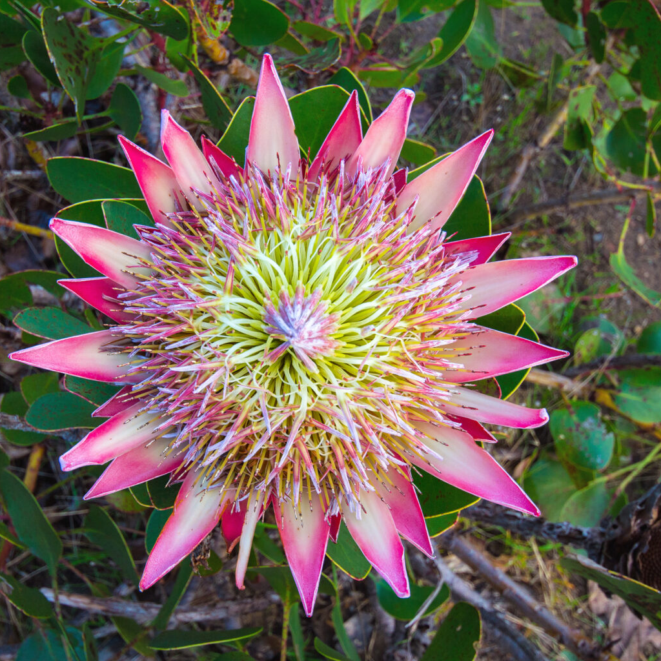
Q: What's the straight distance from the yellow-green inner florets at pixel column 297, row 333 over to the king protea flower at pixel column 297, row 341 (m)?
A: Roughly 0.003 meters.
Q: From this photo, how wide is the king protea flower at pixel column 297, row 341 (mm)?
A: It's about 192 millimeters across.
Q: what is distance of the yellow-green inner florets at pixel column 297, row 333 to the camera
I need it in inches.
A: The yellow-green inner florets at pixel column 297, row 333 sits about 8.8 inches away.
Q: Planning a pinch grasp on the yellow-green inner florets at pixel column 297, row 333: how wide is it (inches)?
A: 4.6 inches
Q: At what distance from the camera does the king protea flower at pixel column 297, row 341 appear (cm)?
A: About 22.6 centimeters from the camera.
